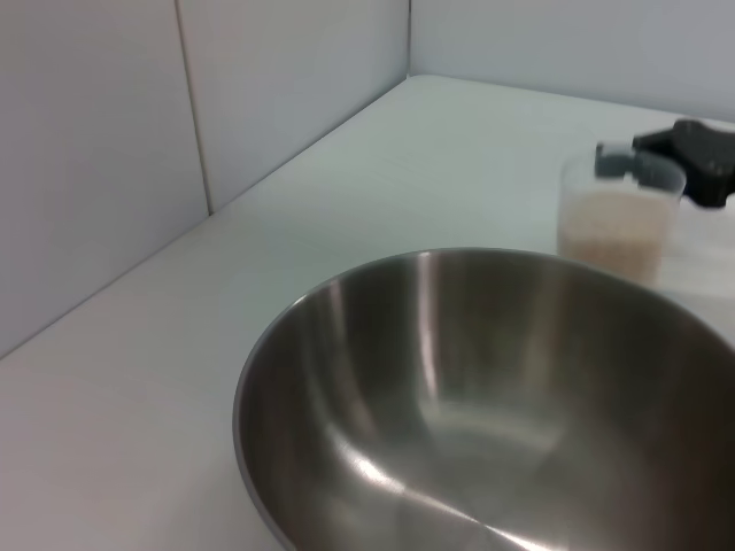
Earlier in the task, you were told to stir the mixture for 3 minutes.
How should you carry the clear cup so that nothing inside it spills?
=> Keep it upright and move slowly
closer to camera: the surface at (582, 109) or the surface at (218, 300)?
=> the surface at (218, 300)
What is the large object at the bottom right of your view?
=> A shiny metal bowl
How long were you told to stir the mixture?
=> 3 minutes
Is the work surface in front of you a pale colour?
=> Yes, the work surface is pale.
